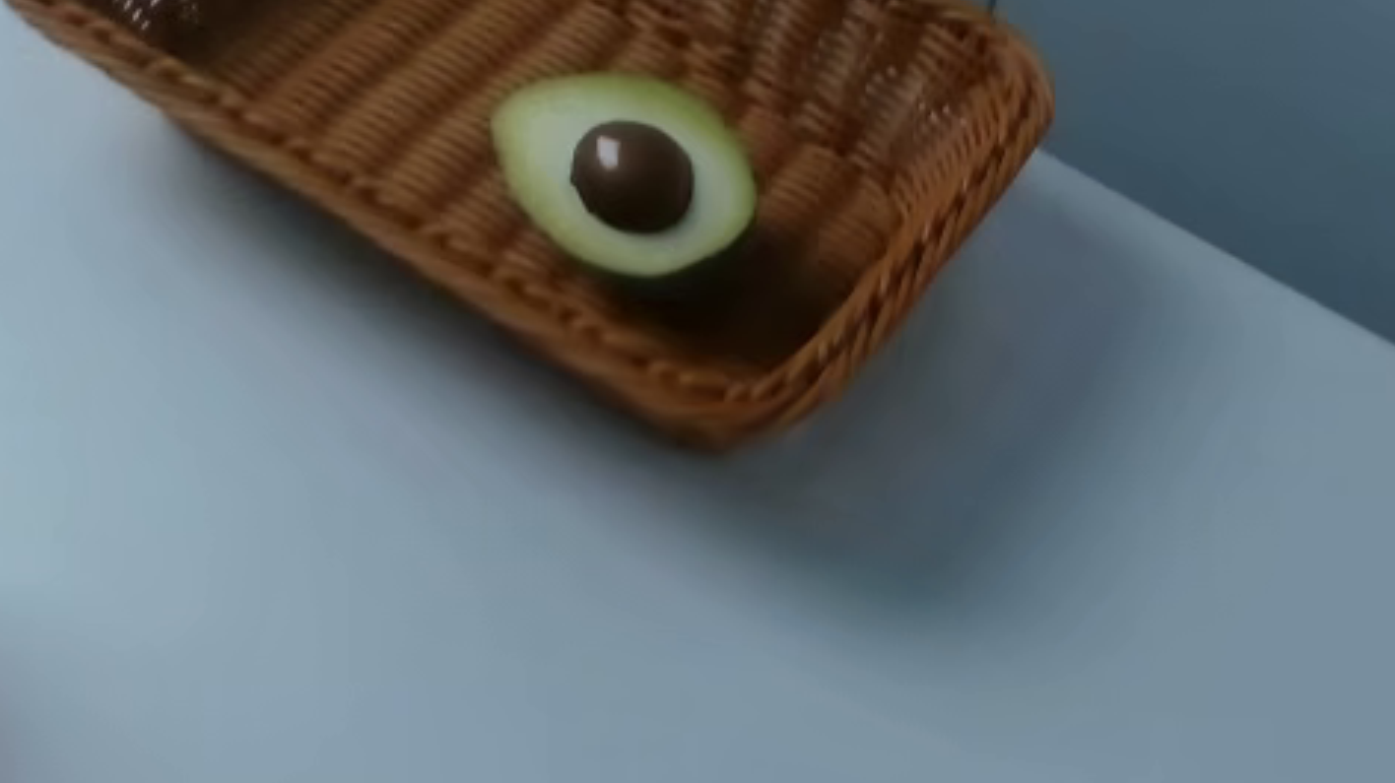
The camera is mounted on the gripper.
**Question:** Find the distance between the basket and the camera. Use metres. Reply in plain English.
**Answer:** 0.597 metres or so.

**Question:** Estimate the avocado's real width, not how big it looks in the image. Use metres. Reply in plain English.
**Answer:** It measures about 0.073 metres.

